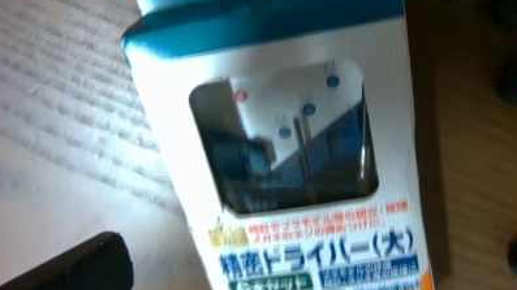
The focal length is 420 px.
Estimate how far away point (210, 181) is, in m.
0.127
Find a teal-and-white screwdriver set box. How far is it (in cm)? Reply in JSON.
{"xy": [270, 66], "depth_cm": 11.5}
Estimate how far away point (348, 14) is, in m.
0.110
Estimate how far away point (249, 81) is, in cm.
12.3
